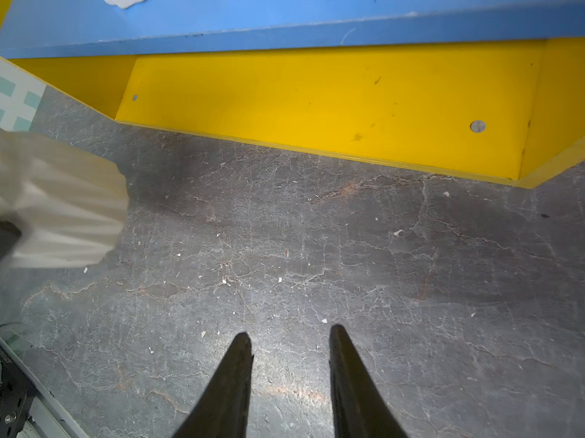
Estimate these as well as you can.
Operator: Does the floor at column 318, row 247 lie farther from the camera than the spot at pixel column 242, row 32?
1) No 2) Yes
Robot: 2)
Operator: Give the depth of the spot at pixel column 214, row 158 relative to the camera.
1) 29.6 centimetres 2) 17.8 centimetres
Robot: 1)
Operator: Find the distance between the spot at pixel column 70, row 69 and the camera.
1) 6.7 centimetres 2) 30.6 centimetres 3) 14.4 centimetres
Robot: 2)
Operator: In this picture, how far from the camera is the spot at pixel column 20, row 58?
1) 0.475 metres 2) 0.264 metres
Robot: 2)
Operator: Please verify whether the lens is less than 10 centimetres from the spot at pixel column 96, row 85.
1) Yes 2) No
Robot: 2)
